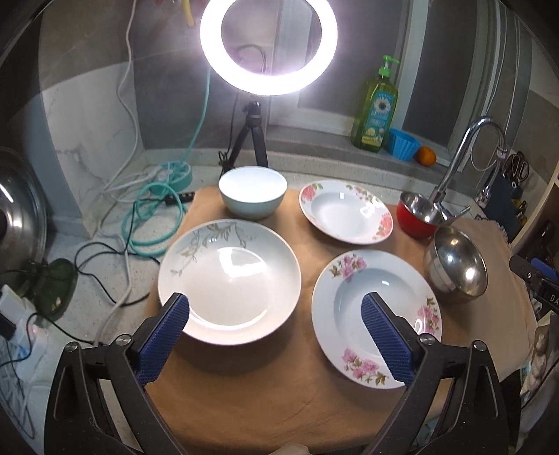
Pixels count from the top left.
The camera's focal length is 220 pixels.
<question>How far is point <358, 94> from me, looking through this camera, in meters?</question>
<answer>Approx. 0.48 meters.</answer>
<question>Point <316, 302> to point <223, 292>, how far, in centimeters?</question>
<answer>Approx. 11 centimeters.</answer>
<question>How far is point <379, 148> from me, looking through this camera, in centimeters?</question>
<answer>Approx. 49 centimeters.</answer>
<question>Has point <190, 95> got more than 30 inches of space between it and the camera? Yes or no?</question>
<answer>No.</answer>
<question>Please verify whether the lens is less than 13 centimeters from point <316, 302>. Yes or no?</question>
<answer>No.</answer>
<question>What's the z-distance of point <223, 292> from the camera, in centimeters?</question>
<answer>Approx. 25 centimeters.</answer>
